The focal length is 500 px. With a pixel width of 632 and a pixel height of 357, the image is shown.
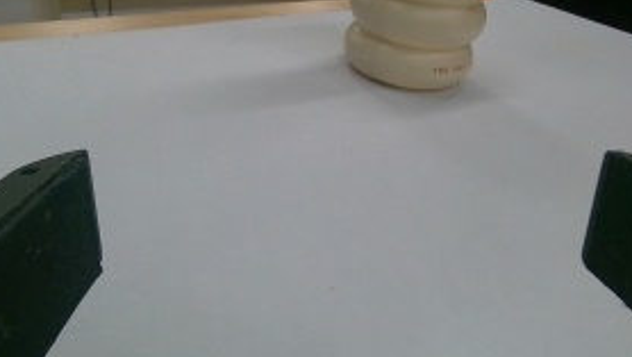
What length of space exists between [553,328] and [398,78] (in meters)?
0.216

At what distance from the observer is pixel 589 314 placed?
0.216 meters

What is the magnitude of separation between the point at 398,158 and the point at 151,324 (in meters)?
0.175

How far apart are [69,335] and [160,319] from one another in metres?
0.031

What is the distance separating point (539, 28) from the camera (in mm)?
572

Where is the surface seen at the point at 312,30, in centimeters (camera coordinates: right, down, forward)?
(-0.4, -14.2, 47.0)

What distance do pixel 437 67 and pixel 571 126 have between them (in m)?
0.107

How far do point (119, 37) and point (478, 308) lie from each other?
34.2 centimetres

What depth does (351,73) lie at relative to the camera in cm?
39.5

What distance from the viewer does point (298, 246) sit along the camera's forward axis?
0.224 metres

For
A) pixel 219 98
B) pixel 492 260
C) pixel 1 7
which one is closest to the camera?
pixel 492 260

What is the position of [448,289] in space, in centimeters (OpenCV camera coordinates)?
(5.6, 4.7, 21.6)

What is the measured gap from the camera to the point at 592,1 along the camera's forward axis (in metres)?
1.274

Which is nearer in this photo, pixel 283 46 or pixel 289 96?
pixel 289 96

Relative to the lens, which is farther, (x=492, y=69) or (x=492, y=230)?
(x=492, y=69)

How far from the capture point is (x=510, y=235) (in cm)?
25.3

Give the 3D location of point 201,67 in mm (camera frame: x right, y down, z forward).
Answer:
(-88, -85, 370)

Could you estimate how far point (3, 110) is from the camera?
0.283 meters

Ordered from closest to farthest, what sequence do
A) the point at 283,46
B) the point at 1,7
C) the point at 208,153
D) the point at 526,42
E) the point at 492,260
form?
the point at 492,260, the point at 208,153, the point at 283,46, the point at 526,42, the point at 1,7

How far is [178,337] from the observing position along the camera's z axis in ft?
0.577

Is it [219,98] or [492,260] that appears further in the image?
[219,98]

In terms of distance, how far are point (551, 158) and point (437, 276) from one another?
5.99 inches

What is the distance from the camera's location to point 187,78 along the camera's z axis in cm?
35.0
